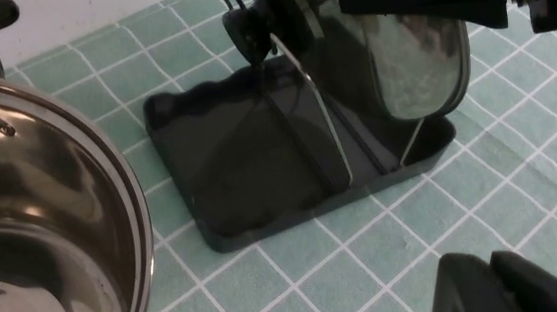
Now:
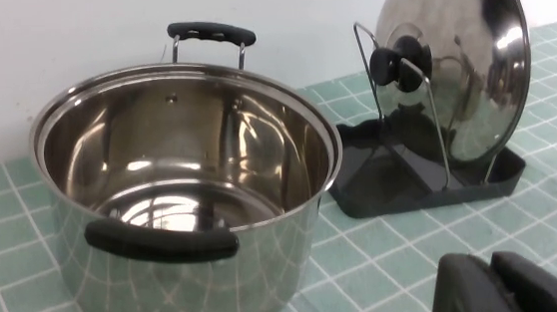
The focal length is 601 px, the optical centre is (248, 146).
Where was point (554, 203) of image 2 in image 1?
[490, 177]
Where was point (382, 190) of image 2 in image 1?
[262, 186]
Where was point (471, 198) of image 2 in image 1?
[382, 187]
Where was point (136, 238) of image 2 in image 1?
out of view
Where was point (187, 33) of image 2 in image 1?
out of view
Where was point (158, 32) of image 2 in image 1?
out of view
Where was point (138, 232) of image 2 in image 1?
out of view
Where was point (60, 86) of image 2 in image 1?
out of view
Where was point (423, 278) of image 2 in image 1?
out of view
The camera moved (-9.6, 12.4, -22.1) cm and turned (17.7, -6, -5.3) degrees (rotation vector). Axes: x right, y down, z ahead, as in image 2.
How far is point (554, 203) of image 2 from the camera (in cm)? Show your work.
Match in image 1: (490, 177)
Lens distortion: small
Without the rotation = (490, 177) rotated by (-17.7, 6, 5.3) degrees = (575, 409)
Parallax in y = 409 - 203 = 206 px
Pixels from centre = 409 - 146 = 263 px
Depth = (focal length * move down - pixels from centre * move ahead) / parallax = (601 * 12.4 - 263 * (-22.1)) / 206 = (7452.4 - (-5812.3)) / 206 = 13264.7 / 206 = 64.4 cm
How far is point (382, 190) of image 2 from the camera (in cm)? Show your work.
Match in image 1: (262, 186)
Lens distortion: small
Without the rotation = (262, 186) rotated by (-17.7, 6, 5.3) degrees = (316, 388)
Parallax in y = 388 - 190 = 198 px
Pixels from centre = 388 - 146 = 242 px
Depth = (focal length * move down - pixels from centre * move ahead) / parallax = (601 * 12.4 - 242 * (-22.1)) / 198 = (7452.4 - (-5348.2)) / 198 = 12800.6 / 198 = 64.6 cm
